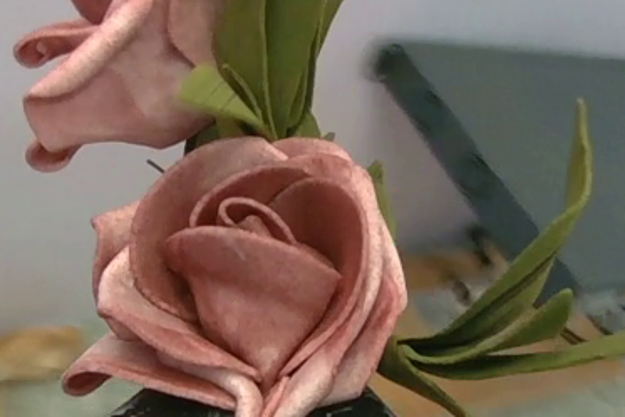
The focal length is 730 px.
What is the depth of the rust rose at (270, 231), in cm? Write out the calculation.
Physical size ~ 3.9 cm
Edge pixels: (177, 394), (322, 141)
Size in the image = sqrt((322 - 177)**2 + (394 - 141)**2) = 292 px
Depth = focal length * physical size / size in the image = 730 * 3.9 / 292 = 9.8 cm
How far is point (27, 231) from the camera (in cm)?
60.5
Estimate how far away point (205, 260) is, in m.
0.096
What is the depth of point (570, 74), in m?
0.743
